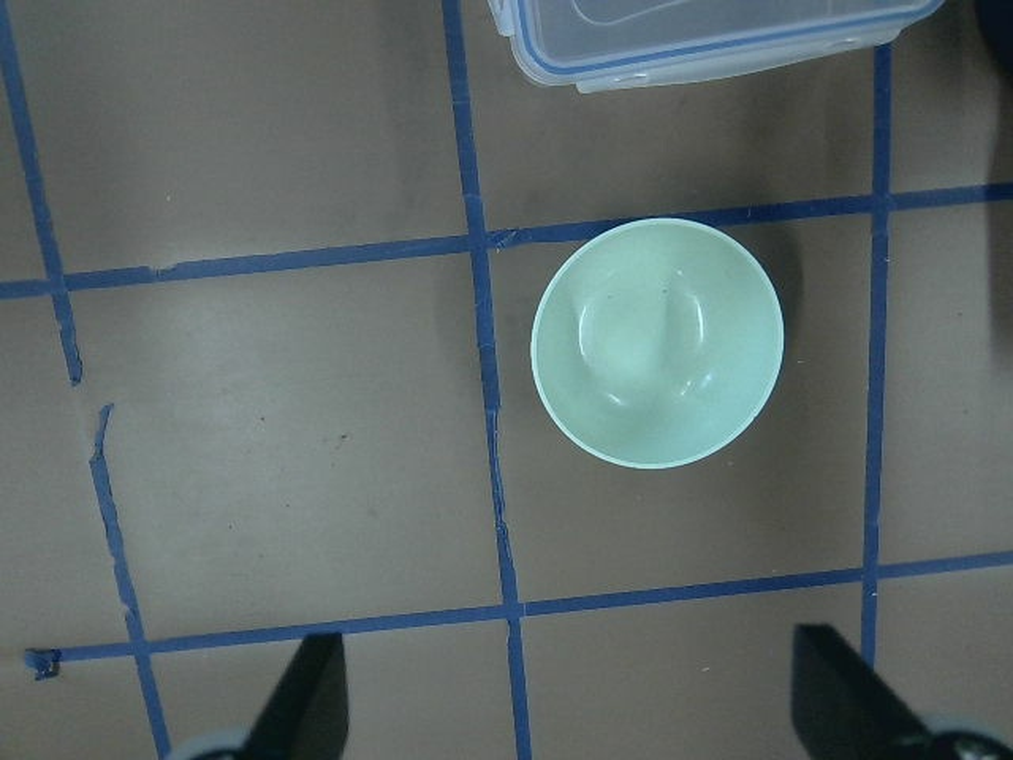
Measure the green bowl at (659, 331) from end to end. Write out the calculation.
Physical span ≈ 13.5 cm
Endpoints: (532, 343), (782, 343)
Apparent span = 782 - 532 = 250 px
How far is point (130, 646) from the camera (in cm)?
48.7
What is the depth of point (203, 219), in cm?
42.5
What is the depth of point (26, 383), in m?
0.44
